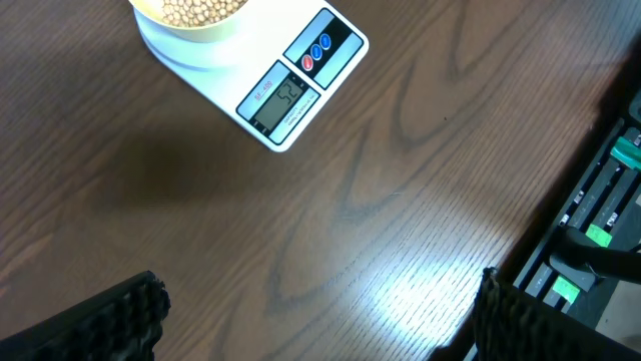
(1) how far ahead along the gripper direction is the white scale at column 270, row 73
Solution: 26.3 cm.
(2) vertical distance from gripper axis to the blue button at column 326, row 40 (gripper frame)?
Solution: That's 5.5 cm up, gripper frame.
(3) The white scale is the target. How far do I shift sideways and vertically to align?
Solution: It needs 5.1 cm left and 2.6 cm up.
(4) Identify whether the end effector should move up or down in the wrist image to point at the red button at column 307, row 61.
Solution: Up.
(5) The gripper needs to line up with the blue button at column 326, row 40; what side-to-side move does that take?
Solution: Maybe 0.3 cm right.
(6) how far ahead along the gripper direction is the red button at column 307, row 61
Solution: The red button at column 307, row 61 is 27.5 cm ahead.
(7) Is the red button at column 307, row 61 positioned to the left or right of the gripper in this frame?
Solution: The answer is left.
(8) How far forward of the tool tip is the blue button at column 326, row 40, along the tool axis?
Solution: About 28.8 cm along the axis.
